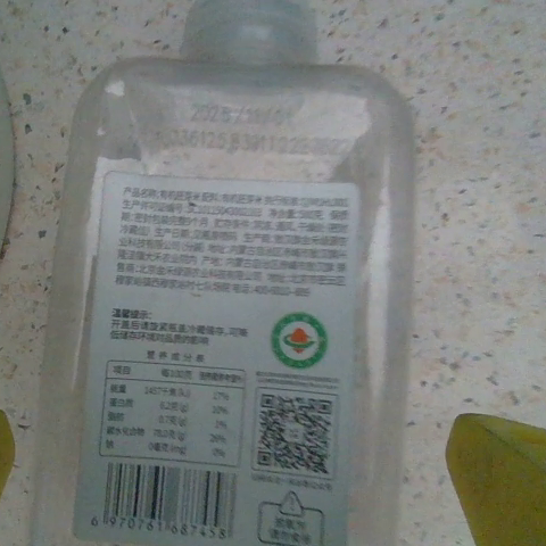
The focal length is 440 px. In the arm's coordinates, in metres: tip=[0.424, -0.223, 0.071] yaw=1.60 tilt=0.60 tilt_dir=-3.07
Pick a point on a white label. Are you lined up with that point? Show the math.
White label: at (217, 429)
Going straight down, the gripper lands at: (228, 429)
Offset right in the image ~ -0.002 m
Offset up in the image ~ 0.000 m
Image right, in the arm's axes = (cos(yaw), sin(yaw)) = (cos(1.60), sin(1.60)) = (-0.029, 1.000)
Image up, in the arm's axes = (-sin(yaw), cos(yaw)) = (-1.000, -0.029)
Move = offset right * image right + offset up * image up = -0.002 * (-0.029, 1.000) + 0.000 * (-1.000, -0.029) = (0.000, -0.002) m
New position = tip + move = (0.424, -0.223) + (0.000, -0.002) = (0.424, -0.225) m
Length of the move = sqrt(0.000**2 + (-0.002)**2) = 0.002 m
Lined up (within 0.02 m)? 0.002 < 0.02, so yes
